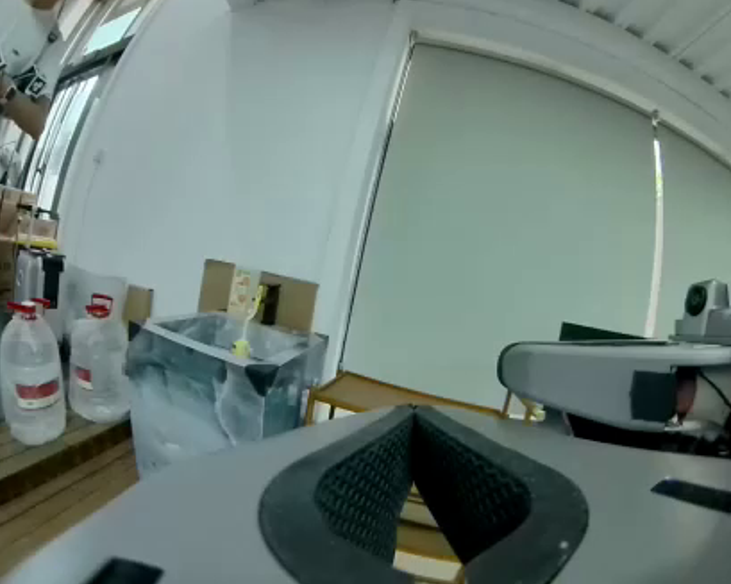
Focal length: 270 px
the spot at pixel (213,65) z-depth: 1.29 metres
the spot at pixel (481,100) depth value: 1.22 metres
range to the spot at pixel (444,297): 1.27 metres
